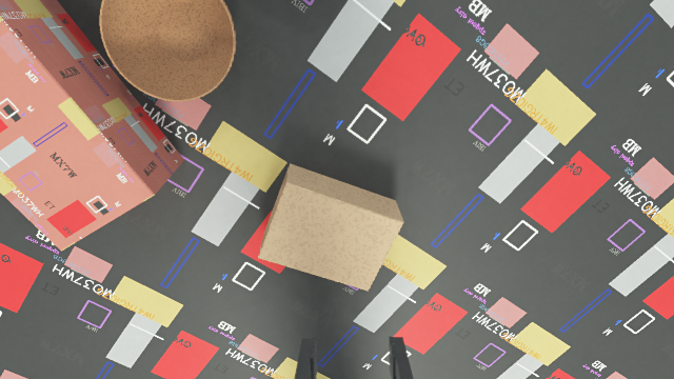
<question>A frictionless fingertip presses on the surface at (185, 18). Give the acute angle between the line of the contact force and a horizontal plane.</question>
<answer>About 90 deg</answer>
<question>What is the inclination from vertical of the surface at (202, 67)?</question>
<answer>About 47 deg</answer>
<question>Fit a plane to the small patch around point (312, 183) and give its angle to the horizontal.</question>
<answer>About 90 deg</answer>
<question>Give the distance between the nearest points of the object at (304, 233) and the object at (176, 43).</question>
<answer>About 7.8 centimeters</answer>
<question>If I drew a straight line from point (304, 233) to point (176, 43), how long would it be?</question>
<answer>About 16.1 centimeters</answer>
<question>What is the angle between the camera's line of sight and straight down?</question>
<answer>About 24 deg</answer>
